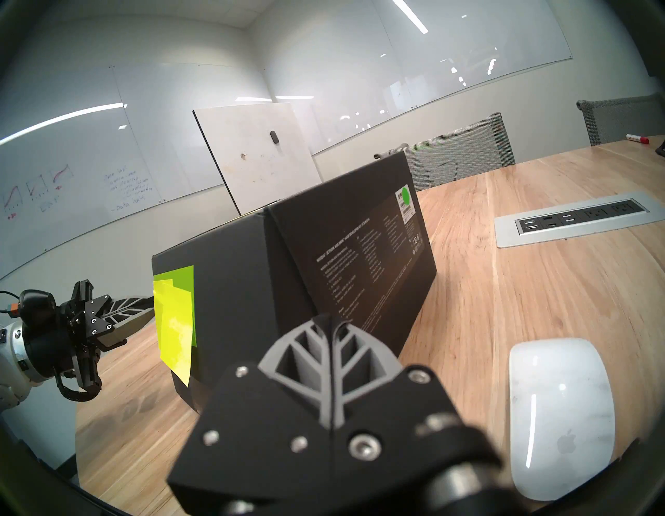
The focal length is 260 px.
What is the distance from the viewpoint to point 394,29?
2.038 metres

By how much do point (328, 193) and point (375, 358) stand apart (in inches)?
4.24

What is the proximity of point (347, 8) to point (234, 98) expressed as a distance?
4.769 feet

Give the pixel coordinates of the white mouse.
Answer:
(562, 415)

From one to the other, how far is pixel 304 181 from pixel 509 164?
7.207 feet

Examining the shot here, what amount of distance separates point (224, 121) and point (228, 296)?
93.32 inches

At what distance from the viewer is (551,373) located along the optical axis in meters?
0.122

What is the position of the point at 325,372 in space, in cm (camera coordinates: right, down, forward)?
(-0.1, 3.9, 7.9)

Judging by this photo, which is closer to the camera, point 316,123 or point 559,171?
point 559,171

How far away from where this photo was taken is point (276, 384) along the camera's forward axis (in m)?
0.074

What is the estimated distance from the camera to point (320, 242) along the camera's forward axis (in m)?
0.149

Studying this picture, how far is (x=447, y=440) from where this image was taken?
0.152 feet

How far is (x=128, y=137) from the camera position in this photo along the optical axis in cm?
163.3

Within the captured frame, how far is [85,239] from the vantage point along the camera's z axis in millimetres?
1385

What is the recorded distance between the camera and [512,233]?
323 millimetres

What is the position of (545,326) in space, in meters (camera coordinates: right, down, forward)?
(0.166, 0.058, 0.169)

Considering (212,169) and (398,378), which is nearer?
(398,378)

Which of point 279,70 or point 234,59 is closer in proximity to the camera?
point 234,59
